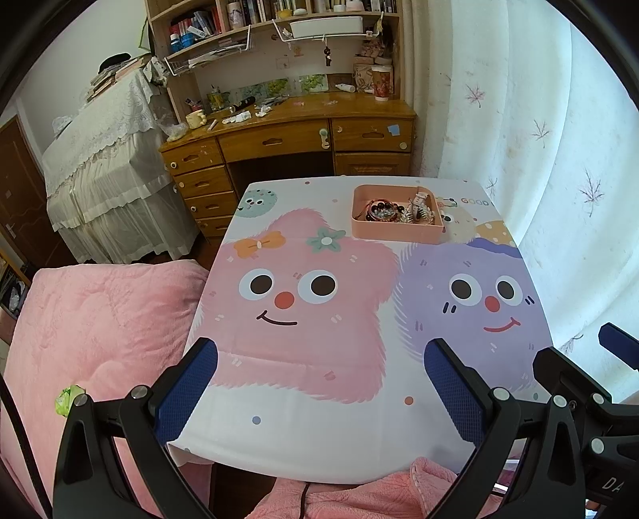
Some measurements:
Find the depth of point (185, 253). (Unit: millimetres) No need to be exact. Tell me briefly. Approximately 1371 mm.
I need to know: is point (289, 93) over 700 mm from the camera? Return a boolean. True
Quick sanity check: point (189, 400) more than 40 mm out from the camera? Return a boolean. True
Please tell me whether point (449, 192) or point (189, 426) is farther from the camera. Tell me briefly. Probably point (449, 192).
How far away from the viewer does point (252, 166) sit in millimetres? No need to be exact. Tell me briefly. Estimated at 1208 mm.
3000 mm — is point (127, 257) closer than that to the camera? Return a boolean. True
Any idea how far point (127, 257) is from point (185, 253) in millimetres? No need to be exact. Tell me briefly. Straight line: 527 mm.
